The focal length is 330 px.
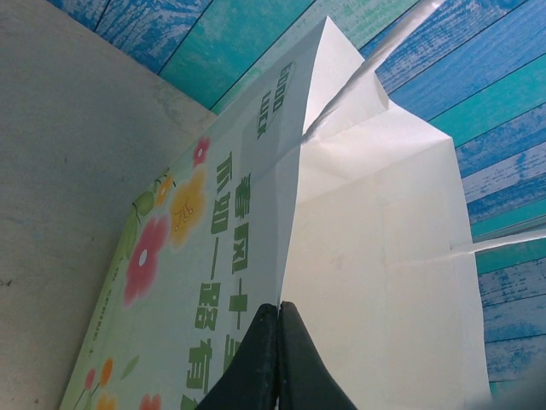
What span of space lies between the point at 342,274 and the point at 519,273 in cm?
76.6

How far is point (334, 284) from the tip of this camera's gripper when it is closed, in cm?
16.4

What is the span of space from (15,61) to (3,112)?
69mm

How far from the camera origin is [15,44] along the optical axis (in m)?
0.353

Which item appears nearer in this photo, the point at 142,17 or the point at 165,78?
the point at 142,17

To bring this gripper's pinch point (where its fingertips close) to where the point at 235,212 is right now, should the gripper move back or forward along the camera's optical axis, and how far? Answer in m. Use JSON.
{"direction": "forward", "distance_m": 0.043}

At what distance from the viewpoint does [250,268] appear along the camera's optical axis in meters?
0.116

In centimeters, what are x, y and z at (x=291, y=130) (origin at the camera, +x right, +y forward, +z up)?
(0.6, 12.5, 2.8)

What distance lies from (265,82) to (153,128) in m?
0.320

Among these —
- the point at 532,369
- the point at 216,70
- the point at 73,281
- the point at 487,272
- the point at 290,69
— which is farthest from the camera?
the point at 487,272

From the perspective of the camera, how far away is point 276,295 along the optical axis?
9.9 cm

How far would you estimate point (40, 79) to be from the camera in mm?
357

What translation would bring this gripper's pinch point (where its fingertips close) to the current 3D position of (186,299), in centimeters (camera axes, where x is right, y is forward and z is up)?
(-4.0, 5.4, -0.9)

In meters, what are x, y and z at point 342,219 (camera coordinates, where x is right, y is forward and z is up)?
(0.052, 0.255, -0.010)

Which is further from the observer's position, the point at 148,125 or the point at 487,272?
the point at 487,272

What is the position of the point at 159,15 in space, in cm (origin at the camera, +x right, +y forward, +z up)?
(-15.1, 43.4, 24.9)

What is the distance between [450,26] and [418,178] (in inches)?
13.24

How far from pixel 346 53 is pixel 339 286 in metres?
0.164

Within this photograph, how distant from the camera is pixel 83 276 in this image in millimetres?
309

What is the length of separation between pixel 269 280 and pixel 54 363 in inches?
10.36

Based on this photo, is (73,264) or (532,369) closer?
(73,264)

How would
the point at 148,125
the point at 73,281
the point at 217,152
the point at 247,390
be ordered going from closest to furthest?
the point at 247,390 < the point at 217,152 < the point at 73,281 < the point at 148,125

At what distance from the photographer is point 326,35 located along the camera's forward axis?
0.138 metres

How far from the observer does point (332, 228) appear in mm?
258

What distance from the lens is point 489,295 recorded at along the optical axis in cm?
81.3

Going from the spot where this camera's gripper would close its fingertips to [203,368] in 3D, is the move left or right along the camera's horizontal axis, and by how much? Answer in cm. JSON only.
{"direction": "left", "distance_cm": 2.6}

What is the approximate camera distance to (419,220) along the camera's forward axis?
0.229m
